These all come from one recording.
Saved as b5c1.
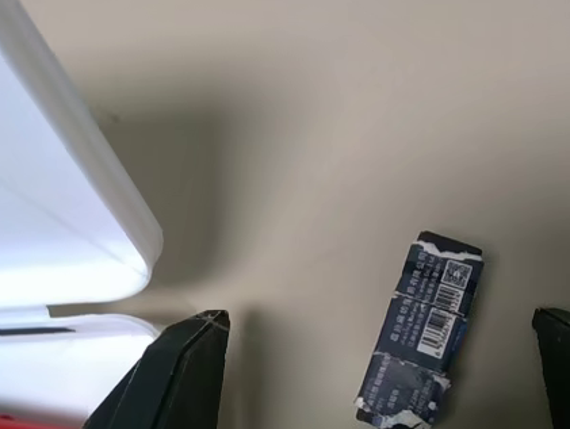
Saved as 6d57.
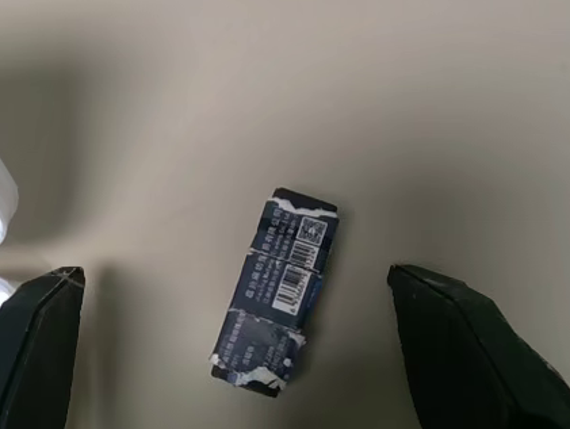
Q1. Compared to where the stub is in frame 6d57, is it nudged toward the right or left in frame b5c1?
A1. right

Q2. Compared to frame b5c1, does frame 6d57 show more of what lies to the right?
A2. yes

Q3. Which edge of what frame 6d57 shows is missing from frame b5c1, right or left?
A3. right

